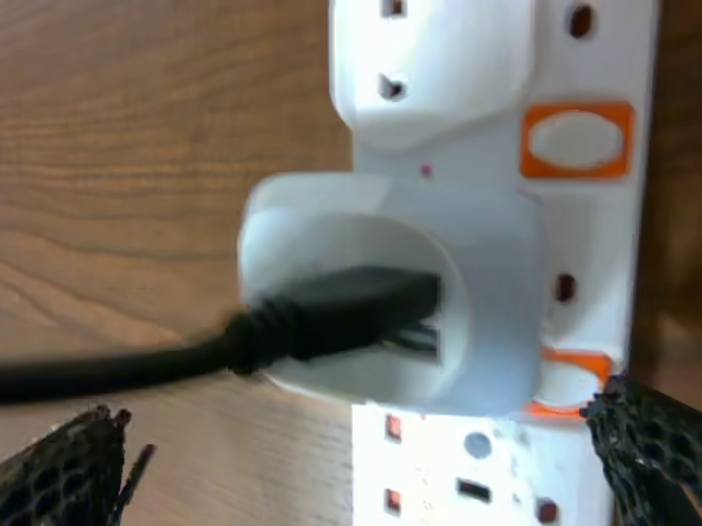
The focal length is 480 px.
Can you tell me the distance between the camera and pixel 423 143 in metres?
0.113

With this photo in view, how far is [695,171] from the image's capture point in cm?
10.8

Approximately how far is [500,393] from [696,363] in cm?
6.2

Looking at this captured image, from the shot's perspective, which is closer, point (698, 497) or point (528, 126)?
point (698, 497)

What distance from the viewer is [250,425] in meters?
0.194

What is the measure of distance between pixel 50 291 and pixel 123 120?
11.4 centimetres

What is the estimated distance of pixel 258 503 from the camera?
7.82 inches

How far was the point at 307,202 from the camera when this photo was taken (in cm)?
9.5

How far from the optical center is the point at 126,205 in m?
0.215

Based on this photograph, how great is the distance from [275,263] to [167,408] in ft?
0.509

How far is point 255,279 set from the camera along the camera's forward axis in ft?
0.345

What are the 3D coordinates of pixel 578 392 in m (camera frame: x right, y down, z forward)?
(0.052, 0.029, 0.109)

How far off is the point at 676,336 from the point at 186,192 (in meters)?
0.173

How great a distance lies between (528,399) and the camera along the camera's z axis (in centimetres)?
8.8

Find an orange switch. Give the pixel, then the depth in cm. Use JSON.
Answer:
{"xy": [576, 139], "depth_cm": 10.0}

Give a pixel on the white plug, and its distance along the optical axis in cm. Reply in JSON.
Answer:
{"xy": [499, 307], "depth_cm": 8.1}

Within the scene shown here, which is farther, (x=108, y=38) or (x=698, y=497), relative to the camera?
(x=108, y=38)

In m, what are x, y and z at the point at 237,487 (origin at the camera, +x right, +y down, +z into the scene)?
(-0.049, 0.097, 0.204)

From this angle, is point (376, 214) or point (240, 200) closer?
point (376, 214)
